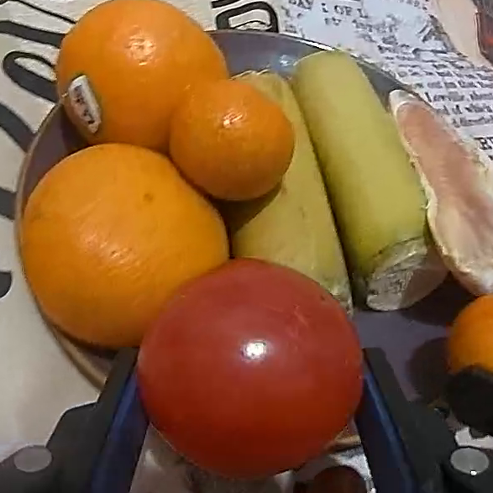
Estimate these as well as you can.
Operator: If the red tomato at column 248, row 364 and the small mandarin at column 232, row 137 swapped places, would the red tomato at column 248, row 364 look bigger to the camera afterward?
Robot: no
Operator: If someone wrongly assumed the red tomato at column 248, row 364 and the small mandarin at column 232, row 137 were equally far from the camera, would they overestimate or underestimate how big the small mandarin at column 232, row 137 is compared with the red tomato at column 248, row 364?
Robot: underestimate
